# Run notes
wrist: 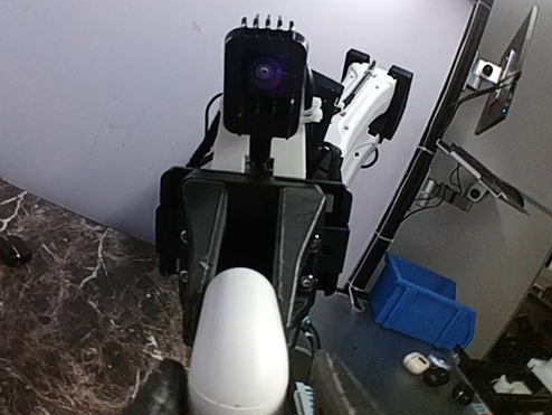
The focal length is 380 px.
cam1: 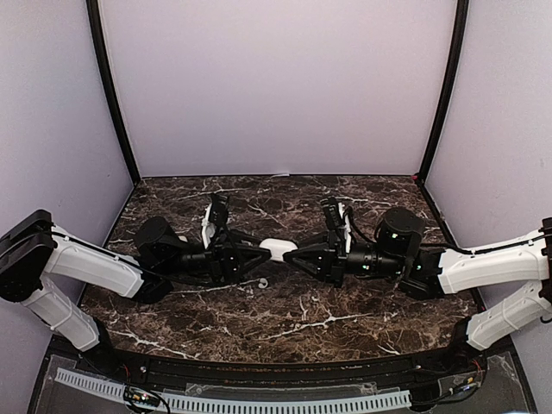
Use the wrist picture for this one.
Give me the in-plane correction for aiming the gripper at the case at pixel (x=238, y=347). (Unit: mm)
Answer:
3 left, 19 up
